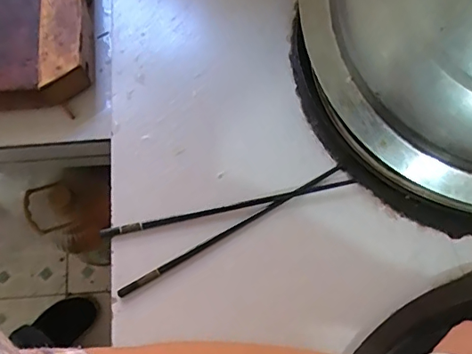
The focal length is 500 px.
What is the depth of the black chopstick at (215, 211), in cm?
45.0
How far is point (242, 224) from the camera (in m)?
0.441
